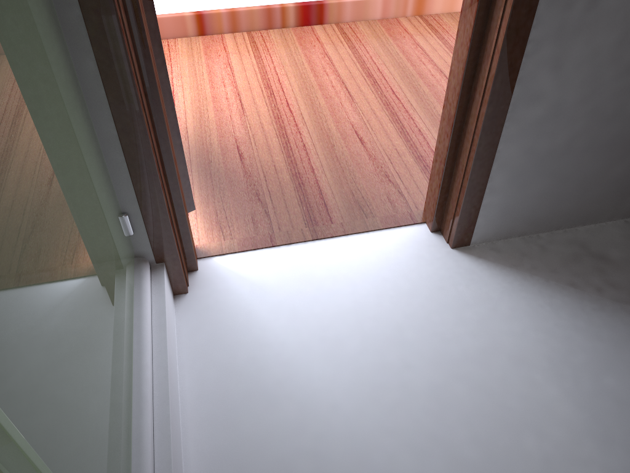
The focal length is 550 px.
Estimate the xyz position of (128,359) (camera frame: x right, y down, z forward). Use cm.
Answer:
(-36, 24, 105)

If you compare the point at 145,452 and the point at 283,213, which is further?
the point at 283,213

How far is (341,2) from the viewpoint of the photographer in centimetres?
260

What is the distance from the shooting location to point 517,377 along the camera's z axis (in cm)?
127

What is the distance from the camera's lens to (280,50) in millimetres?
2459

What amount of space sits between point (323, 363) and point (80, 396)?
0.68 metres

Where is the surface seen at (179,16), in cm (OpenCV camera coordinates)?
(-61, -100, 248)

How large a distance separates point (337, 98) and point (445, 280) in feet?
3.24

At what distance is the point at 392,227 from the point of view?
1.63 m

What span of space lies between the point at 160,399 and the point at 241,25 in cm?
198

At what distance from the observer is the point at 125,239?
3.96 ft

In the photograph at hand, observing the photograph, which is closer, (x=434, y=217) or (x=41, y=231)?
(x=41, y=231)

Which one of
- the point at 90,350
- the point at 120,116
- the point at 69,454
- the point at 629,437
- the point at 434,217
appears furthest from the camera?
the point at 434,217

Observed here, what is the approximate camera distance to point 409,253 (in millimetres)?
1560

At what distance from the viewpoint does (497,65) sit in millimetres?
1180

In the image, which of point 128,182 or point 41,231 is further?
point 128,182

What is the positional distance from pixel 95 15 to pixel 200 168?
3.02ft

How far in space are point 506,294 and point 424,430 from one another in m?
0.47

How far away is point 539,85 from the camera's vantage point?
124 centimetres

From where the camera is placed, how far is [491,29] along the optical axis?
3.84 feet

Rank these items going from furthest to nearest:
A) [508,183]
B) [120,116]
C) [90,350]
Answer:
1. [508,183]
2. [120,116]
3. [90,350]

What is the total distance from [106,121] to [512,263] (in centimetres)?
111

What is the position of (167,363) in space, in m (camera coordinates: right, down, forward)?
(-0.31, 0.27, 1.15)
